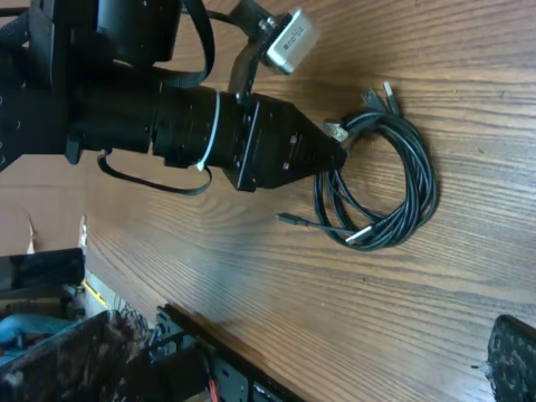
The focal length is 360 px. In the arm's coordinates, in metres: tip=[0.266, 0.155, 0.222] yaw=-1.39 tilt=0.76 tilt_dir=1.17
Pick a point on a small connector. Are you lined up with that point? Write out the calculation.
Small connector: pixel (366, 230)
Where the gripper would land if it went straight down: (506, 236)
Error right in the picture ~ -0.118 m
Error up in the picture ~ -0.004 m
Picture right, in the arm's axes = (cos(yaw), sin(yaw)) = (cos(-1.39), sin(-1.39)) = (0.180, -0.984)
Picture up, in the arm's axes = (-sin(yaw), cos(yaw)) = (0.984, 0.180)
Move = error right * picture right + error up * picture up = -0.118 * (0.180, -0.984) + (-0.004) * (0.984, 0.180) = (-0.025, 0.115) m
Target = tip + move = (0.266, 0.155) + (-0.025, 0.115) = (0.241, 0.270) m
Distance to move = sqrt((-0.025)**2 + 0.115**2) = 0.118 m
Lined up (within 0.02 m)? 0.118 >= 0.02, so no
